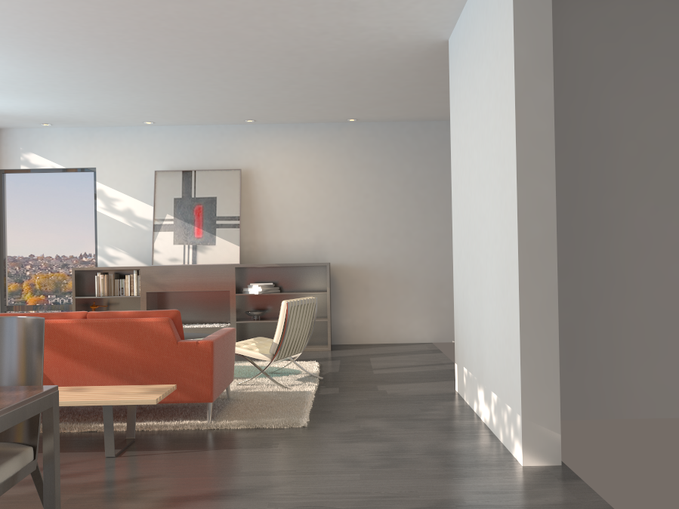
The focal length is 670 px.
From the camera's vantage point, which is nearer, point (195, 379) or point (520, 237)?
point (520, 237)

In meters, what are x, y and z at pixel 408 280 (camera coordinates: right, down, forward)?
(0.99, 0.37, 9.49)

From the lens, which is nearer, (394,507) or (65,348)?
(394,507)

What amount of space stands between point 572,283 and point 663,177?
101cm

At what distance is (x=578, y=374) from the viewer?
15.7 feet

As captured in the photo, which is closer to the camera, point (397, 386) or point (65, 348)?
point (65, 348)

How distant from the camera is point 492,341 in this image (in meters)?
4.45

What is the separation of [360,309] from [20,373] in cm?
695

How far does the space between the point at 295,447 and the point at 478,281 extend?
1775 mm

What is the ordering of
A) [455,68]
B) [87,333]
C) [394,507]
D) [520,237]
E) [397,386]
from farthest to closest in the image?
1. [397,386]
2. [455,68]
3. [87,333]
4. [520,237]
5. [394,507]

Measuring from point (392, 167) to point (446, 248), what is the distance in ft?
4.56

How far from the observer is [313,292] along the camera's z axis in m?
8.83

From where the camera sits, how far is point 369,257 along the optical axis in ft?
31.2

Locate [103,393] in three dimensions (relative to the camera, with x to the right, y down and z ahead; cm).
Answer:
(-150, 89, 427)

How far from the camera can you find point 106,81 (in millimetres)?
7186

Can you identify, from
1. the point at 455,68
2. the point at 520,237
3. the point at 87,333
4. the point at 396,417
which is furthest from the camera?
the point at 455,68

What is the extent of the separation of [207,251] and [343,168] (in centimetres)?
223

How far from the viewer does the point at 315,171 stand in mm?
9514

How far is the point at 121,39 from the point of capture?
19.3ft

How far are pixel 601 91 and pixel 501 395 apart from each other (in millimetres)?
2314

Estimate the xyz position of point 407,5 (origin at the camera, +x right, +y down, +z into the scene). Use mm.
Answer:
(528, -1932, 5206)

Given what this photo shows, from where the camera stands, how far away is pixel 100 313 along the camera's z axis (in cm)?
473

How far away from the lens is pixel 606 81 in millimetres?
4811
